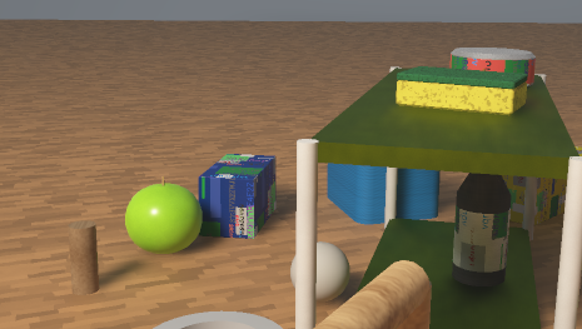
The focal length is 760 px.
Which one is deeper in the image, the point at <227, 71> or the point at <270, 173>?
The point at <227, 71>.

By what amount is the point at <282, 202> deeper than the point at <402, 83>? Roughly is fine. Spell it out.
Seventeen inches.

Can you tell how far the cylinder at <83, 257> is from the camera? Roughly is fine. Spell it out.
Twenty-nine inches.

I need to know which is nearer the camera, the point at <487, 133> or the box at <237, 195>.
The point at <487, 133>.

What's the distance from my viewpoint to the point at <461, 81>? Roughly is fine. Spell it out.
Twenty-three inches.

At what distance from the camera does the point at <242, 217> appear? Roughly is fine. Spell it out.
Thirty-five inches.

